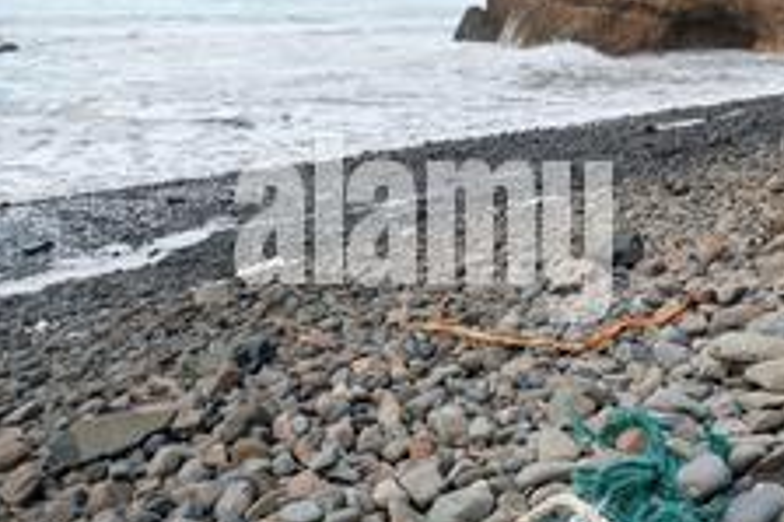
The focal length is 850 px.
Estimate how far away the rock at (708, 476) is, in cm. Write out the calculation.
Endpoints: (683, 492), (725, 460)
Real span ≈ 12.7 cm
Apparent span = √((725 - 683)² + (492 - 460)²) = 53 px
Distance = focal length · real span / apparent span = 850 · 12.7 / 53 = 203.7 cm
